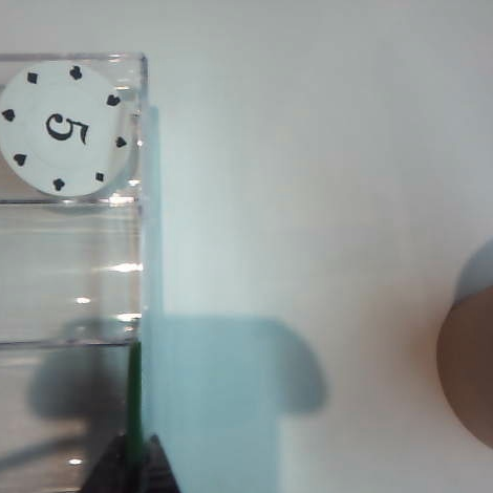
Prompt: When the white chip near <62, 127> is dragged toward the photo's centre, which side of it trails, left or right?
Response: left

Prompt: If this photo were flipped left to right, which half would the part of the tray near <7, 274> appear in, left or right?
Response: right

